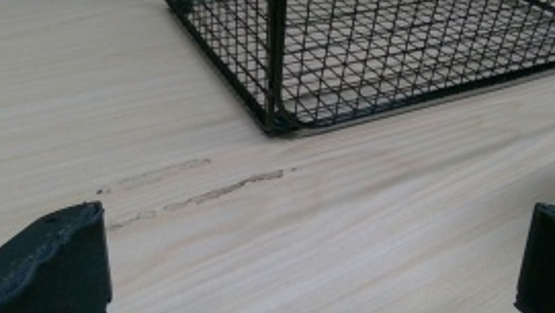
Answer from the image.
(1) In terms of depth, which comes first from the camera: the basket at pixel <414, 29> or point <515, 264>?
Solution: point <515, 264>
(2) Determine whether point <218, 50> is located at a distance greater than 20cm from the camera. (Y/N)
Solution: Y.
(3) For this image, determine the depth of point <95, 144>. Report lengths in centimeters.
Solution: 23.3
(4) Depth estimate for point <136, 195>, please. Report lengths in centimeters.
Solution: 20.5
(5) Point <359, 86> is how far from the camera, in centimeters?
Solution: 29.1
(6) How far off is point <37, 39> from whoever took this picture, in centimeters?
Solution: 32.7
